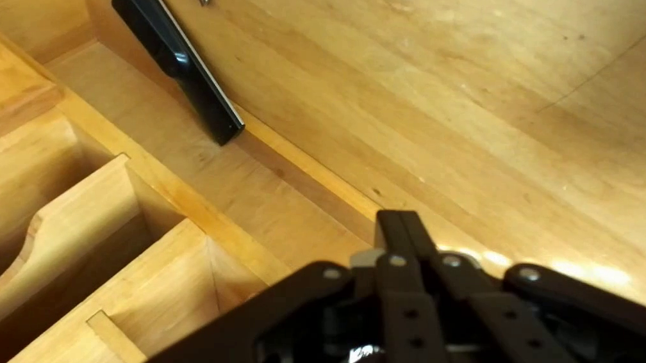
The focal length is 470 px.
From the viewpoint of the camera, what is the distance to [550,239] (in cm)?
34.3

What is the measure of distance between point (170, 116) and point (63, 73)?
0.476 ft

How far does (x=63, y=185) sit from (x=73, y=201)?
0.089 meters

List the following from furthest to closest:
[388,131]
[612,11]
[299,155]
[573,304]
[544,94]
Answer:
[299,155] → [388,131] → [544,94] → [612,11] → [573,304]

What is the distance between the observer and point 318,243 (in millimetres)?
471

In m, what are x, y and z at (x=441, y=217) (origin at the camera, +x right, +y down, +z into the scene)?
(0.101, 0.031, 0.403)

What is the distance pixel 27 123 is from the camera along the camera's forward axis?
1.087 ft

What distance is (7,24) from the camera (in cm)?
48.8

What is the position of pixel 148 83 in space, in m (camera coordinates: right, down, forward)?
(-0.210, -0.118, 0.563)

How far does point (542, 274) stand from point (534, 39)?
0.612ft

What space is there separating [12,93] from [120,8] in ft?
0.619

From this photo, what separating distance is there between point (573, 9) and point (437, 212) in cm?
19.9

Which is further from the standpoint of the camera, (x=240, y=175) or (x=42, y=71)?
(x=240, y=175)

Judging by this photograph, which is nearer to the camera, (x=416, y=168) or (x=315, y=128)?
(x=416, y=168)

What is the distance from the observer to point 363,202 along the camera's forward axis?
45.2 centimetres

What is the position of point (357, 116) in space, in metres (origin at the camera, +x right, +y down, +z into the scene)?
(0.028, -0.054, 0.393)

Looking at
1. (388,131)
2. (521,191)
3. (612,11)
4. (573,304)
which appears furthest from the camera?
(388,131)

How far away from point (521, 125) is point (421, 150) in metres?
0.085

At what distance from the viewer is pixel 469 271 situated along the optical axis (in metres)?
0.124

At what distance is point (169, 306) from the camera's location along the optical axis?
320 mm

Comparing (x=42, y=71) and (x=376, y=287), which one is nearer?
(x=376, y=287)

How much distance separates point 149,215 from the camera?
364mm

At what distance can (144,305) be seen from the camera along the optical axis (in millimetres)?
288
